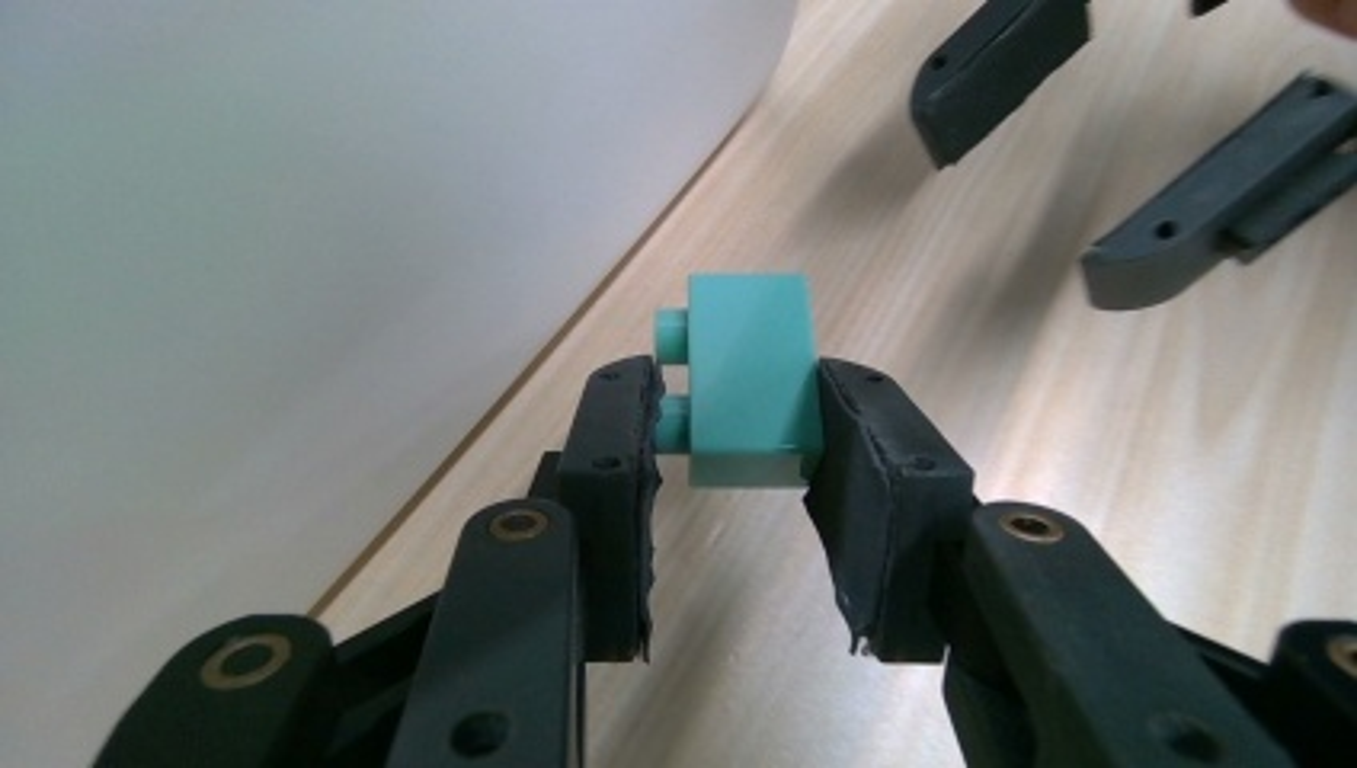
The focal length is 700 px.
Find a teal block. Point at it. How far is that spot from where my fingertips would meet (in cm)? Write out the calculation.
Where the fingertips would meet: at (737, 430), depth: about 11.4 cm
Teal block: at (740, 424), depth: about 9.0 cm
Ahead = object depth - fingertip depth = 9.0 - 11.4 = -2.4 cm
Right of the fingertips: about -0.1 cm
Down from the fingertips: about -0.2 cm
Straight-line distance = sqrt(ahead^2 + right^2 + down^2) = sqrt((-2.4)^2 + (-0.1)^2 + (-0.2)^2) = 2.4 cm
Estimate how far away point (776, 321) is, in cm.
9.7
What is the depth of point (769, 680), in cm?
12.3
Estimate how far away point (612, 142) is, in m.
0.122
